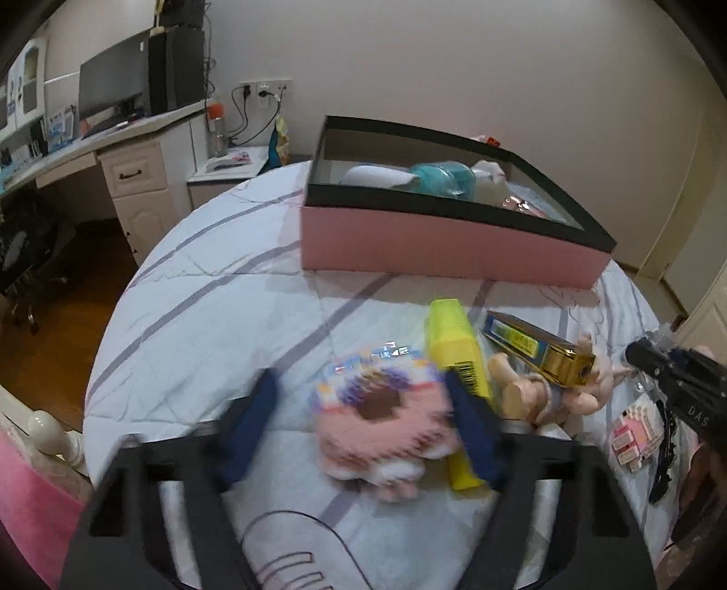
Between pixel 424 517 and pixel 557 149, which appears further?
pixel 557 149

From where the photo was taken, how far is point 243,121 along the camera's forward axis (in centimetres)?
103.2

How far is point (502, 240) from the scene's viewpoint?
16.7cm

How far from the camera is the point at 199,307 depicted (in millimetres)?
139

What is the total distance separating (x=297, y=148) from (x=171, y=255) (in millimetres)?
1232

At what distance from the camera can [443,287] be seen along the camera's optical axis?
178 millimetres

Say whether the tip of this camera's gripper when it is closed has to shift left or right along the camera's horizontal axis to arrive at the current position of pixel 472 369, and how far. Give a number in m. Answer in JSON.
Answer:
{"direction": "right", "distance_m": 0.052}

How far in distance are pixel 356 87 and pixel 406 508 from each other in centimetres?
135.4

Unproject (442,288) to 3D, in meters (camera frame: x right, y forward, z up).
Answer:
(0.057, 0.178, 0.007)

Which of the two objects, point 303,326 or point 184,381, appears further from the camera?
point 303,326

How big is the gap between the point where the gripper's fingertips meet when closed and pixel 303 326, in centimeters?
3.6

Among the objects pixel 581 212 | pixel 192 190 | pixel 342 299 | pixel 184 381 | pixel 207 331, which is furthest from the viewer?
pixel 192 190

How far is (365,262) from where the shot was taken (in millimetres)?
175

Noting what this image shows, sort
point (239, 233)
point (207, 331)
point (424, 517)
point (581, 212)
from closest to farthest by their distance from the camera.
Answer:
point (424, 517)
point (207, 331)
point (239, 233)
point (581, 212)

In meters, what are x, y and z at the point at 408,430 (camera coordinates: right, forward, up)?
(0.018, 0.087, -0.045)

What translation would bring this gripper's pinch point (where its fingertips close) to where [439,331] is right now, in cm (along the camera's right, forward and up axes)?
(4.2, 0.5, 1.8)

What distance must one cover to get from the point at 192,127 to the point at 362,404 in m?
1.196

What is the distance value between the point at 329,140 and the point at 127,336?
11.87 inches

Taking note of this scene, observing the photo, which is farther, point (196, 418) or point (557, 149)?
point (557, 149)

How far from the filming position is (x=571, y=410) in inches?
3.50

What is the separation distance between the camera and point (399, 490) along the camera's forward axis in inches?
3.23

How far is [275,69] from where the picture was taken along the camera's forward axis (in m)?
0.882

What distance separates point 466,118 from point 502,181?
1204 millimetres

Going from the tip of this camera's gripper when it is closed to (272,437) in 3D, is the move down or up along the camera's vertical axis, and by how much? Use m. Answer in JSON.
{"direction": "down", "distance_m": 0.021}

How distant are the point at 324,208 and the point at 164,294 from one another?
11.0 cm

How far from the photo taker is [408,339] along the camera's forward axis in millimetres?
145

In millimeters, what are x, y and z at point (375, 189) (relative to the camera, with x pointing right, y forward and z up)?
(11, 143, 59)
